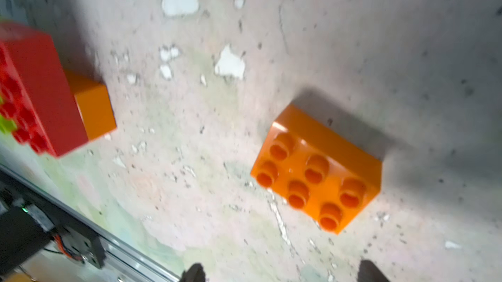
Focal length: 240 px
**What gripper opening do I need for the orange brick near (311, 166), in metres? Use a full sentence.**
The orange brick near (311, 166) is roughly 0.045 m across.

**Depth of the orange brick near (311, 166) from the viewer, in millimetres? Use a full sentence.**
The orange brick near (311, 166) sits 90 mm from the camera.

